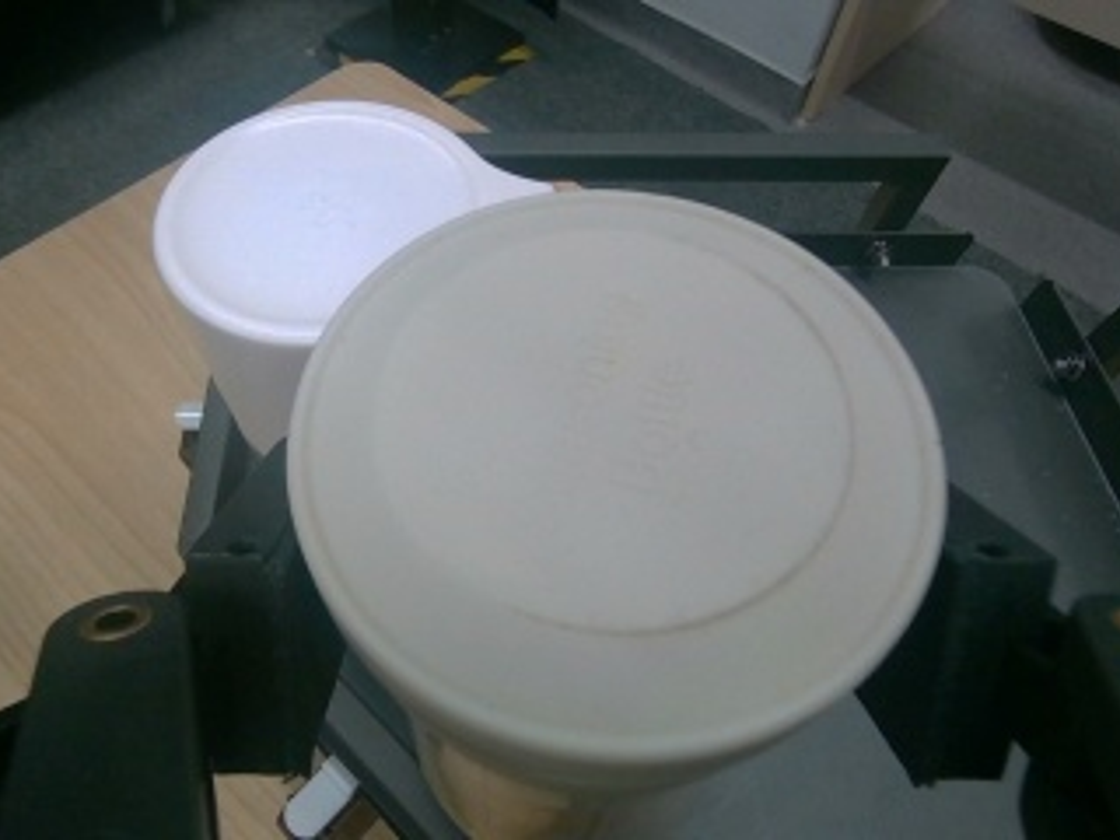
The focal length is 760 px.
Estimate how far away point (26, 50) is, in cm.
145.2
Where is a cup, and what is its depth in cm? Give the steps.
Position in the image: (617, 481)
Edge pixels: (453, 221), (778, 736)
Apparent size = sqrt((778 - 453)^2 + (736 - 221)^2) = 609 px
Real size: about 5.9 cm
Depth = focal length * real size / apparent size = 760 * 5.9 / 609 = 7.4 cm
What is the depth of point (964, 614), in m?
0.071
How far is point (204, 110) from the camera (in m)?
1.503
